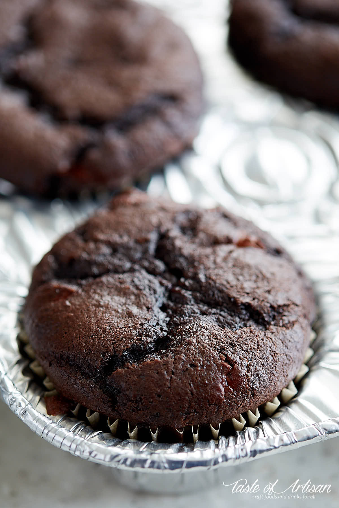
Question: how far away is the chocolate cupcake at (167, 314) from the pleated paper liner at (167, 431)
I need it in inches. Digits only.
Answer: 1.2

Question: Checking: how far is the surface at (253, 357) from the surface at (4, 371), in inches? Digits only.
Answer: 2.6

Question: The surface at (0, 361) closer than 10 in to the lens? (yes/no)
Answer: Yes.

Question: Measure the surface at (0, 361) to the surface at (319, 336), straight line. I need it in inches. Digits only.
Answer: 3.4

